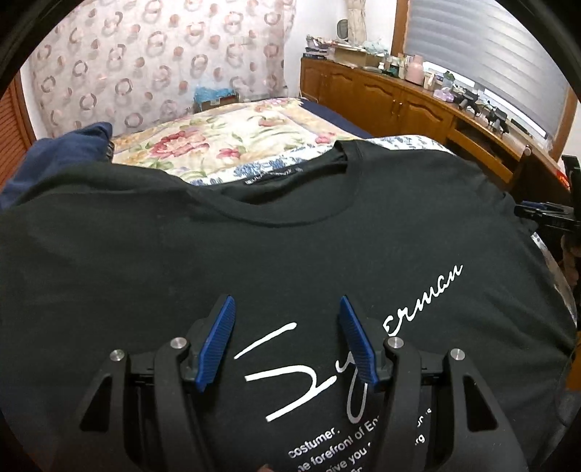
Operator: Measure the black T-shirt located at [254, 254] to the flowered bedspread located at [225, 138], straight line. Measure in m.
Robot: 0.857 m
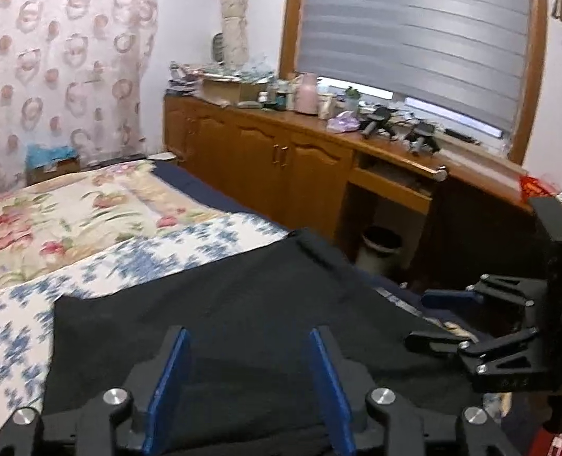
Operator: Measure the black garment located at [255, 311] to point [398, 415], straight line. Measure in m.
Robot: 0.272 m
